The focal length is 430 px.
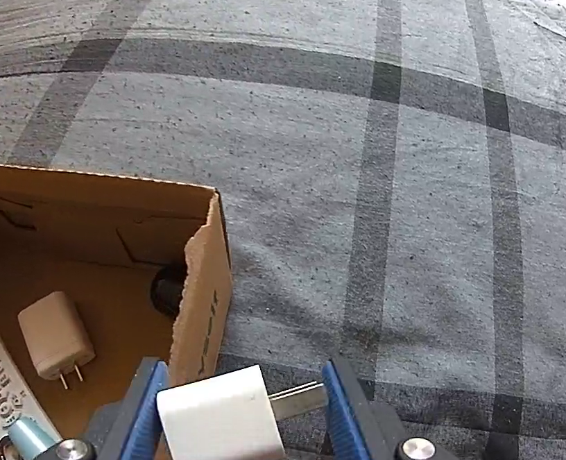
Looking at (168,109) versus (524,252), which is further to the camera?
(168,109)

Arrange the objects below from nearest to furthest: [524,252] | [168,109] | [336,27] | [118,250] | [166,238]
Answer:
[166,238]
[118,250]
[524,252]
[168,109]
[336,27]

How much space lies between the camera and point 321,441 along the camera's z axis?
0.246 meters

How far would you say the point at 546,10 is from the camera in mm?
465

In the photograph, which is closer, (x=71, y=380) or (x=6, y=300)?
(x=71, y=380)

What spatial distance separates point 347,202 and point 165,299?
155 millimetres

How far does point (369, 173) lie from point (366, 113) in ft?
0.215

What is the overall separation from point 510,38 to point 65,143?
0.512 metres

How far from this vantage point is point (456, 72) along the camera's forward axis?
15.65 inches

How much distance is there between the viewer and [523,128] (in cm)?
37.0

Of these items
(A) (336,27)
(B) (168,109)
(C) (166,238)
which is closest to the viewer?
(C) (166,238)

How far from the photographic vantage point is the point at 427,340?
0.927 ft

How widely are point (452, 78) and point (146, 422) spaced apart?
0.419m

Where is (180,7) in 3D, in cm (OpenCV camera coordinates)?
(-11.2, -25.7, 43.4)

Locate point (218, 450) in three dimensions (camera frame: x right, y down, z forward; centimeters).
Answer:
(-1.5, 5.2, 9.0)

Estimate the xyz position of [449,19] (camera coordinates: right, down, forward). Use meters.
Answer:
(0.203, -0.252, 0.441)

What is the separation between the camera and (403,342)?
0.282 m

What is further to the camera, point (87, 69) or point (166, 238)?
point (87, 69)

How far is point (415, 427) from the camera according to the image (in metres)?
0.253

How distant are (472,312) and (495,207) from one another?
9.8 centimetres

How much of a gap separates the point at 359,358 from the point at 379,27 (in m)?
0.347

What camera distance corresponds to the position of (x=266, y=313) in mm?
288

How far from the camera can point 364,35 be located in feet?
1.363
